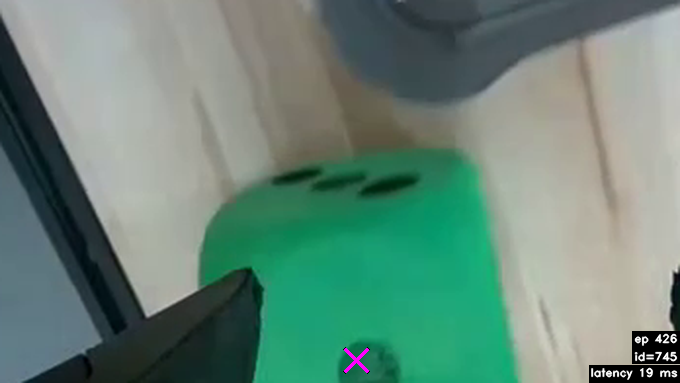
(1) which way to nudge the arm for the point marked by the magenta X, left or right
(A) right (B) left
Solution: B
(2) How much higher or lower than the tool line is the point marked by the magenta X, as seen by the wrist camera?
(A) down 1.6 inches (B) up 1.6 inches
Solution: A
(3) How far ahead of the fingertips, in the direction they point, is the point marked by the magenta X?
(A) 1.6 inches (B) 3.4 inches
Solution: A
